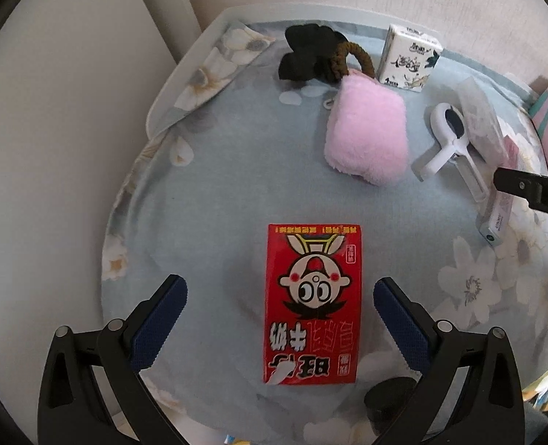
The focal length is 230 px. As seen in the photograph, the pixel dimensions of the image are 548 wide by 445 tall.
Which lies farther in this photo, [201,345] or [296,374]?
[201,345]

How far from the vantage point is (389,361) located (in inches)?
4.61

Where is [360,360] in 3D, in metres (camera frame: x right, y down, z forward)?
(0.057, 0.092, 0.121)

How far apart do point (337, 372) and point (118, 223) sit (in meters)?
0.212

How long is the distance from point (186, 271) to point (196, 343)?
0.056 m

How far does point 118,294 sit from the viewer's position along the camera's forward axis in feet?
0.520

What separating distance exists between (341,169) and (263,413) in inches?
7.45

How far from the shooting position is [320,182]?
0.162 metres

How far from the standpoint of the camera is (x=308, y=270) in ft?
0.383

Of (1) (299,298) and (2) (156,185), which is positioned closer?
(1) (299,298)

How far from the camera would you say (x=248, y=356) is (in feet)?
0.438

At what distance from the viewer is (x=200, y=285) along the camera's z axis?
152 millimetres

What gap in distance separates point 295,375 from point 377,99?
0.190 metres

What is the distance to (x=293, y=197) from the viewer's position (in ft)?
0.530

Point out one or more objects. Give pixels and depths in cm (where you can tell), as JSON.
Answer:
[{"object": "red snack box", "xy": [314, 305], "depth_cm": 11.1}, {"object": "white clip", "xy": [449, 144], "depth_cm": 13.9}, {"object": "small white printed box", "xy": [409, 60], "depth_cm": 14.4}, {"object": "pink fluffy pouch", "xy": [367, 130], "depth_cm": 13.3}, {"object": "brown hair tie", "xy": [340, 62]}]

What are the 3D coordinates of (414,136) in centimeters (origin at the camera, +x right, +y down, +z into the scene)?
(12.6, -7.8, 16.2)

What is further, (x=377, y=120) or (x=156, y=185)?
(x=156, y=185)

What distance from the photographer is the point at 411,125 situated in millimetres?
165
